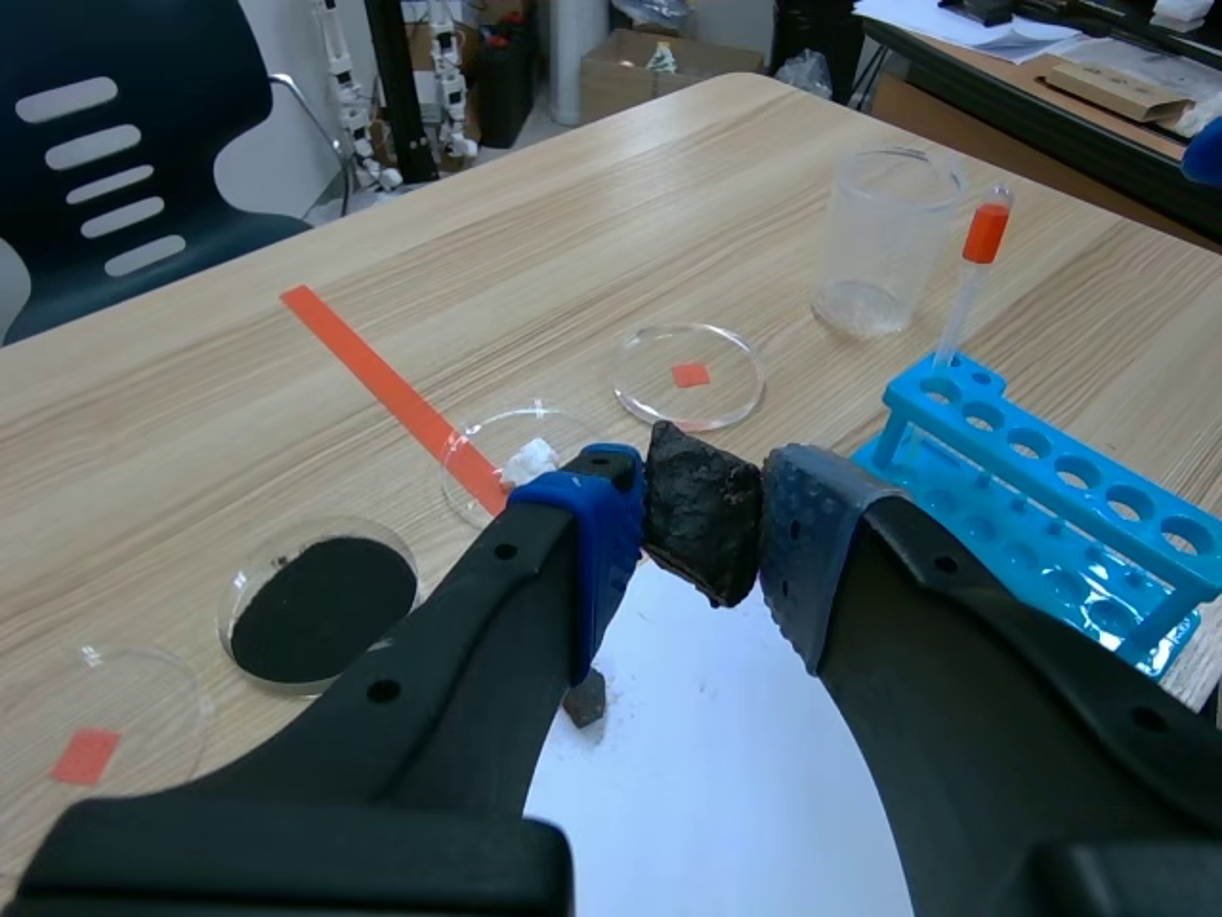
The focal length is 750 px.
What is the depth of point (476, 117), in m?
2.099
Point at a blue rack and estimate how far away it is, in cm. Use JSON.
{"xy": [1156, 564], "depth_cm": 29.3}
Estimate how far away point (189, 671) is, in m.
0.320
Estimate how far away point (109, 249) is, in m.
0.981
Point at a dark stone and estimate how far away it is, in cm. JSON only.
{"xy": [701, 491], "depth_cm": 14.5}
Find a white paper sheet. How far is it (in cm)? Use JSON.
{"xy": [718, 797], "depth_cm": 28.9}
